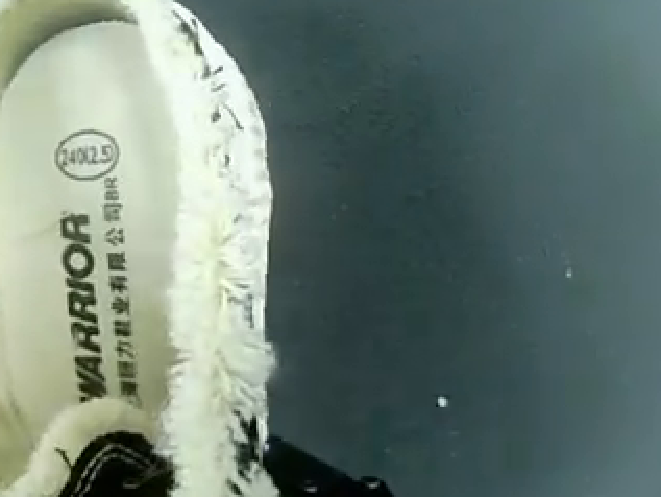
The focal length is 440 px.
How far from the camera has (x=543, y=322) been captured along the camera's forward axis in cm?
12.6

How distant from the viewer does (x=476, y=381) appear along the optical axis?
4.96 inches

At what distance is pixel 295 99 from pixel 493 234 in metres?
0.067

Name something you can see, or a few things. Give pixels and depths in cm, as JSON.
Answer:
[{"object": "printed insole", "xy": [82, 274], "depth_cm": 9.1}]

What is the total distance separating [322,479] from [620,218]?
12.2 centimetres

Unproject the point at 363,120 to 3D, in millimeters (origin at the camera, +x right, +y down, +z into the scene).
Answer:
(10, -35, 118)

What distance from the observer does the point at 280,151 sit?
0.384 ft

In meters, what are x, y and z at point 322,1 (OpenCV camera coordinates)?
(0.001, -0.072, 0.114)

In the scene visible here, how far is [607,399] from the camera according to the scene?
0.428 feet

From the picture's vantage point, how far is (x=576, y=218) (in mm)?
124

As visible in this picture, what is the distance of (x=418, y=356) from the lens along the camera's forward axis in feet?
0.407

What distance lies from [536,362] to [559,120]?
7.5 centimetres

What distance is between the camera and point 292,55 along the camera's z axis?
0.378 ft

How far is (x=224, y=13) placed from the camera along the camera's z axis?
113 millimetres

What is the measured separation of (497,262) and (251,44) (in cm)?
9.3
